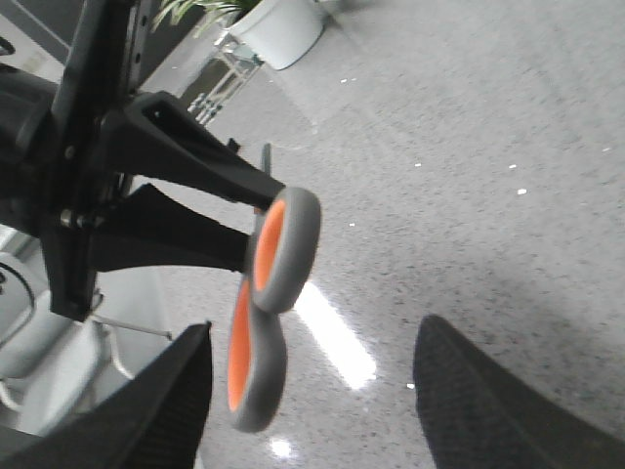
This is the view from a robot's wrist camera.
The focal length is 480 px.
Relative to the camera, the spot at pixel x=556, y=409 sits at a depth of 7cm.
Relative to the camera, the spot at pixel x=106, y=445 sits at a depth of 7cm.
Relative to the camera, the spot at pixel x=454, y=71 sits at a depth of 55cm.
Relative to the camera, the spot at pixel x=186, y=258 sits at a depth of 24cm.
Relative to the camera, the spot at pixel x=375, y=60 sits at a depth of 71cm.
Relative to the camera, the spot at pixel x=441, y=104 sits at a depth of 53cm.
